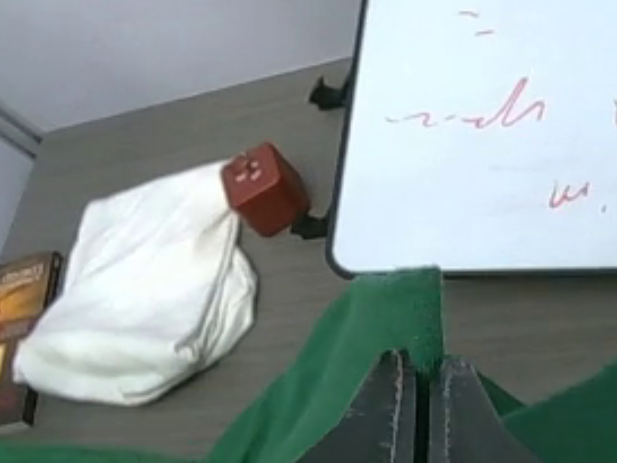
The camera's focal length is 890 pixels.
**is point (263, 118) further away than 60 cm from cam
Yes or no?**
yes

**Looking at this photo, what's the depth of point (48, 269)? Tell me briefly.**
About 99.3 cm from the camera.

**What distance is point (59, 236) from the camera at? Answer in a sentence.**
It's about 103.6 cm away.

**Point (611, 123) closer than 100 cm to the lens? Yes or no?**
yes

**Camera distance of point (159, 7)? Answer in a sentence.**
It's about 90.9 cm away.

